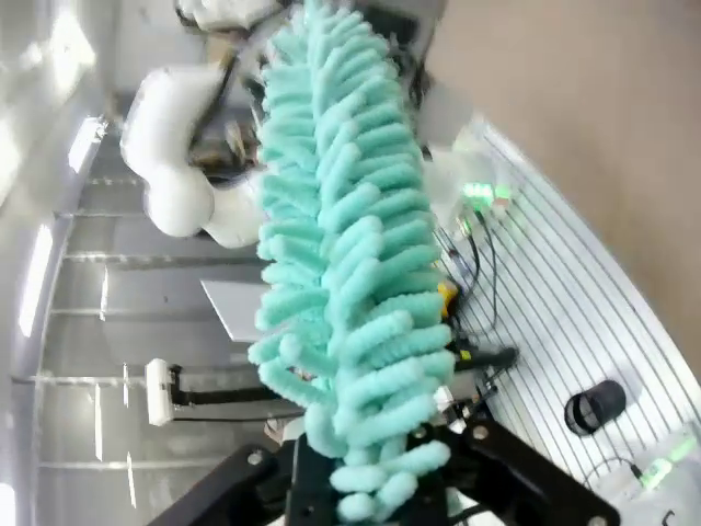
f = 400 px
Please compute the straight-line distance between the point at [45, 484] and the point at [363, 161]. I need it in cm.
288.4cm.
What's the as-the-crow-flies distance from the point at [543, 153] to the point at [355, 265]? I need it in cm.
58.9cm.
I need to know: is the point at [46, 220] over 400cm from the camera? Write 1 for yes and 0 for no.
0
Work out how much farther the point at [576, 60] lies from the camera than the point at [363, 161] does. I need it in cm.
36.5cm.
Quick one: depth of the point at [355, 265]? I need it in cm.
10.7cm.
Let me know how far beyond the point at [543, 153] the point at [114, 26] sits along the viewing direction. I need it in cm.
319.0cm.
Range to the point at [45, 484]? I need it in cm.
168.9cm.
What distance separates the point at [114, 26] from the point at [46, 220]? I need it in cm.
292.5cm.
